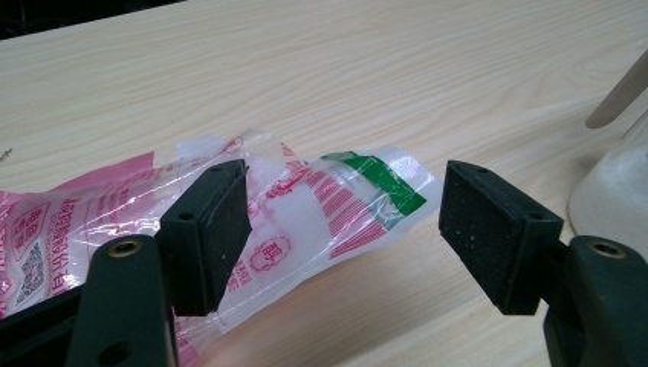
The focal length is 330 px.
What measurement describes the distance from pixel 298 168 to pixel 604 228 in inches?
6.63

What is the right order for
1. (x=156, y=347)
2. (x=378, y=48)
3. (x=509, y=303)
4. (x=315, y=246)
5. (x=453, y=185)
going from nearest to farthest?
1. (x=156, y=347)
2. (x=509, y=303)
3. (x=453, y=185)
4. (x=315, y=246)
5. (x=378, y=48)

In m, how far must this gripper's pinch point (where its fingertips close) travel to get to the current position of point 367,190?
0.040

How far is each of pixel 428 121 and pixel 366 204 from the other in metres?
0.141

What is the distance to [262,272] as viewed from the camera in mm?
143

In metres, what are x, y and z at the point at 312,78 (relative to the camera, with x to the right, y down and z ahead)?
(-0.010, -0.096, 0.302)

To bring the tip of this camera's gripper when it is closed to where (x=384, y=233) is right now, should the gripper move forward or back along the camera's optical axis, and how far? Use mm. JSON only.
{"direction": "forward", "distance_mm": 29}

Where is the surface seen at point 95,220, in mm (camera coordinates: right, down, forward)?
(-111, 18, 159)

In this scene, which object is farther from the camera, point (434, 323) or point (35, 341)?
point (434, 323)

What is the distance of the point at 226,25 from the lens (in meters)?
0.374

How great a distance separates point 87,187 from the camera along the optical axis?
18.3 cm

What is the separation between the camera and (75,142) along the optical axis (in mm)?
259

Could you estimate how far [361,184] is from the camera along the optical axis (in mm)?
155

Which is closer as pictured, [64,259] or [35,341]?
[35,341]

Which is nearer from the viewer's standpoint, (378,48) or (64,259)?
(64,259)

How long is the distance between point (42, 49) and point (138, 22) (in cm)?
10.2

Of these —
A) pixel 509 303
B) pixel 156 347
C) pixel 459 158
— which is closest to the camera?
pixel 156 347

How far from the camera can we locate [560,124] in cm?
25.4

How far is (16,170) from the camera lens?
0.243 metres

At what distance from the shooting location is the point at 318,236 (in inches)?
5.68

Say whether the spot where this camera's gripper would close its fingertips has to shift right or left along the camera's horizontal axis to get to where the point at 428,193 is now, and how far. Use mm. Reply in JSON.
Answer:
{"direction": "right", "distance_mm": 36}

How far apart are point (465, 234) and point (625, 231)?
0.135 m

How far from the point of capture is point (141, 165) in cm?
19.4

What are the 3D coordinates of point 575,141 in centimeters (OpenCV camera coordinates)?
(18.5, -3.1, 24.2)

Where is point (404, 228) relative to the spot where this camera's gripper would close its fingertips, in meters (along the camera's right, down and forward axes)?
(0.025, 0.012, 0.028)

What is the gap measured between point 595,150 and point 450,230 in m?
0.206

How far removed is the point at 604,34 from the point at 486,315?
341 mm
